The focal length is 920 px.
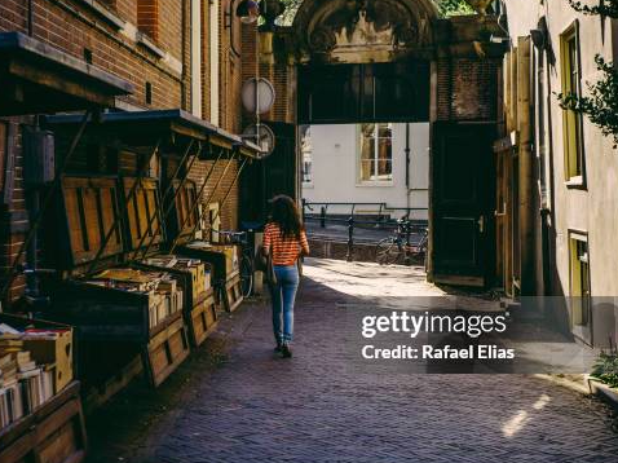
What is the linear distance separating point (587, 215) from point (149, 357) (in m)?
5.77

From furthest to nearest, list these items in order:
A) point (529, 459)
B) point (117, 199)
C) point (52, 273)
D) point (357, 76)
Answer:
point (357, 76) → point (117, 199) → point (52, 273) → point (529, 459)

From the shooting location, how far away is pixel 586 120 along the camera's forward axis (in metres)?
10.8

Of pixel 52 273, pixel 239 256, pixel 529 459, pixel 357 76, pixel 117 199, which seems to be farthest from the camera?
pixel 357 76

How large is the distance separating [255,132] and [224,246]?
6.26 m

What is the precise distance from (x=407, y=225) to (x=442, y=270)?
6318mm

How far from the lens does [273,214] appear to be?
10.8 m

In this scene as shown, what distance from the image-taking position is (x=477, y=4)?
18818 mm

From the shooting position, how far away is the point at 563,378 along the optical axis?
375 inches

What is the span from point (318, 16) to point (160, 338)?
12820 millimetres

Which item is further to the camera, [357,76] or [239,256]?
[357,76]

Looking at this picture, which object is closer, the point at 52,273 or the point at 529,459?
the point at 529,459

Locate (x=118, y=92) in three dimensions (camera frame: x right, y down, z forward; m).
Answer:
(-1.10, -0.80, 5.27)

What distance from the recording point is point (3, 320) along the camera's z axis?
5.99m

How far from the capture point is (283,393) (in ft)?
28.4

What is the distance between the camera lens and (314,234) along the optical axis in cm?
3009

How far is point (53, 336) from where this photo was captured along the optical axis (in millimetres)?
5398

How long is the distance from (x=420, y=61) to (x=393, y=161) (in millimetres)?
18755

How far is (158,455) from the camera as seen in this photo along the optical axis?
6.47 m

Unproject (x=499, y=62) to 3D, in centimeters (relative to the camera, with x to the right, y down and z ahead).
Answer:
(392, -347, 1906)

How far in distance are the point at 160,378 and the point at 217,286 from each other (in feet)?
12.8

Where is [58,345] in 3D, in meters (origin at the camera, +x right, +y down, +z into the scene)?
(-1.48, 0.68, 5.37)

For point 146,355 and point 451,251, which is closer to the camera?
point 146,355
